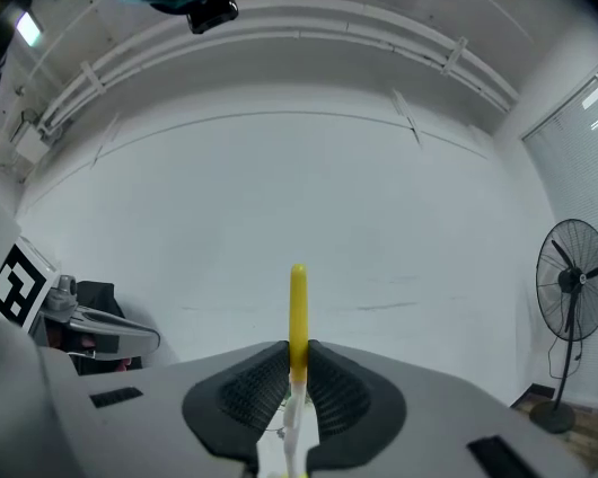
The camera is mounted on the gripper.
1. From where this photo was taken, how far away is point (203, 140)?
It's roughly 87.0 centimetres from the lens.
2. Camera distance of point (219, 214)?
Roughly 72.9 centimetres from the viewpoint.
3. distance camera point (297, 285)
About 10.6 centimetres from the camera.
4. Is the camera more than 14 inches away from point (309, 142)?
Yes
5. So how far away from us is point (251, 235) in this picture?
Approximately 70.6 centimetres.
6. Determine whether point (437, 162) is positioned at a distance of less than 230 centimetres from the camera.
Yes
